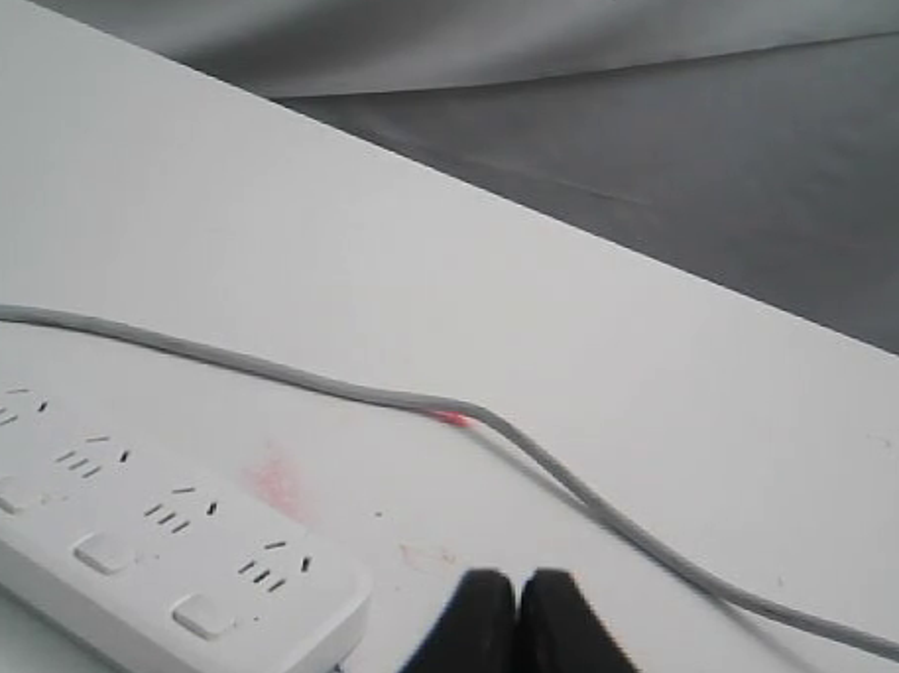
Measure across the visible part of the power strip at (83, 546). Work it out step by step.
Actual span ≈ 7.4 cm
Edge pixels: (43, 614), (148, 441)
Apparent span = √((148 - 43)² + (614 - 441)²) = 202 px
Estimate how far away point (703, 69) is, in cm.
111.4
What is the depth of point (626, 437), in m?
0.498
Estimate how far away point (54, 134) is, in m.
0.638
